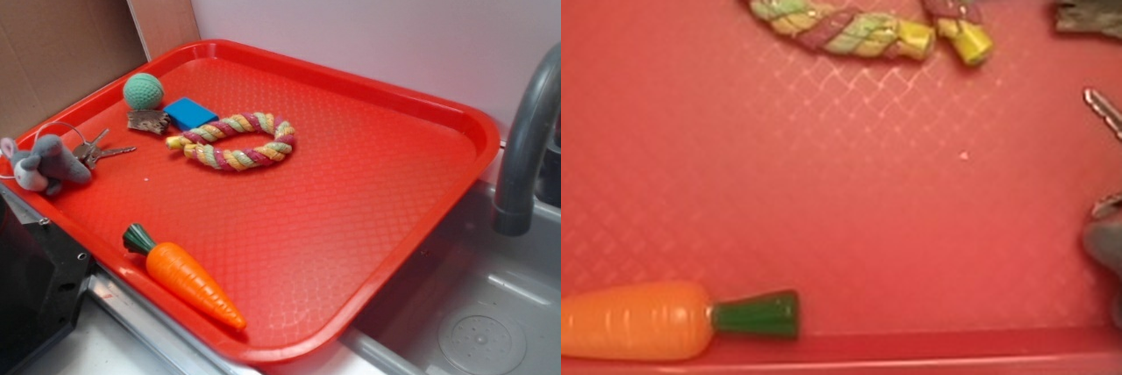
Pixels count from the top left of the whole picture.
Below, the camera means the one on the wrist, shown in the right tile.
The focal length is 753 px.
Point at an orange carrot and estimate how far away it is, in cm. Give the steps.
Pixel: (632, 321)
Edges: (632, 287), (632, 360)
Size in the image = 360 − 287 = 73 px
Actual size ≈ 2.6 cm
Distance from the camera = focal length × actual size ÷ size in the image = 753 × 2.6 ÷ 73 = 26.8 cm
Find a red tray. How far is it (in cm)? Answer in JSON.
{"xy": [564, 126], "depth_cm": 28.8}
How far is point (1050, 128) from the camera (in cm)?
29.2
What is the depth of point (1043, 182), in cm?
29.0
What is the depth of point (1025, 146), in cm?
29.1
